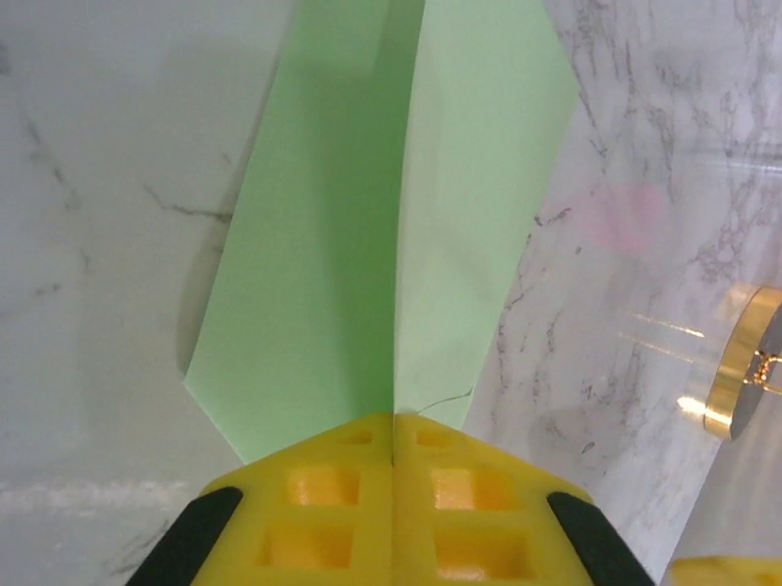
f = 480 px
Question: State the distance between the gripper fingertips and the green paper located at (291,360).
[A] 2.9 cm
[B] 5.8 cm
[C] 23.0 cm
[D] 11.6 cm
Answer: [A] 2.9 cm

